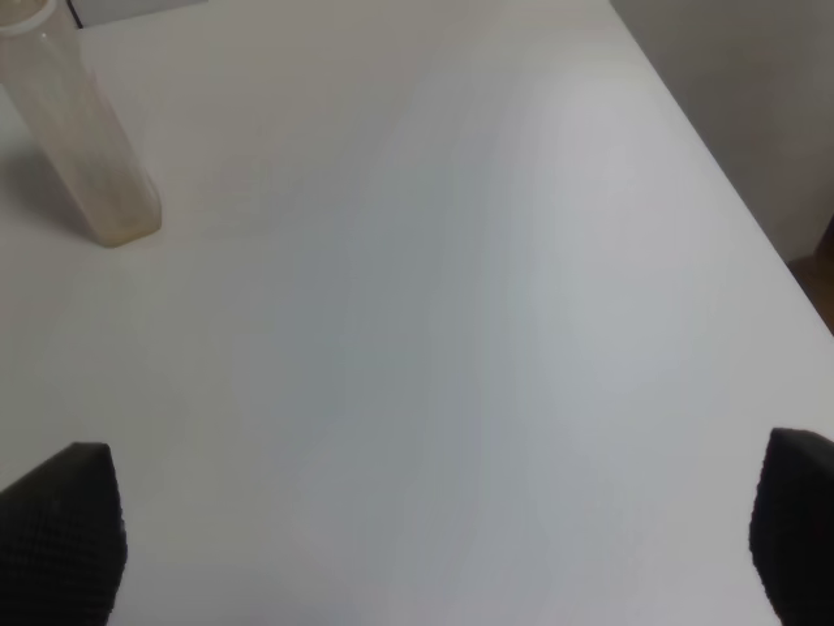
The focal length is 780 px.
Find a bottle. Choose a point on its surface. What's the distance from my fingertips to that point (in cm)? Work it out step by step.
Where the fingertips would meet: at (444, 519), depth ≈ 12.0 cm
Bottle: at (50, 88), depth ≈ 40.4 cm
Forward = object depth - fingertip depth = 40.4 - 12.0 = 28.4 cm
Right of the fingertips ≈ -19.0 cm
Down from the fingertips ≈ -14.8 cm
Total distance = sqrt(forward^2 + right^2 + down^2) = sqrt(28.4^2 + (-19.0)^2 + (-14.8)^2) = 37.2 cm
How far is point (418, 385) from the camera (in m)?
0.40
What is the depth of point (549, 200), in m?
0.47
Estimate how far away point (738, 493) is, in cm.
35.0
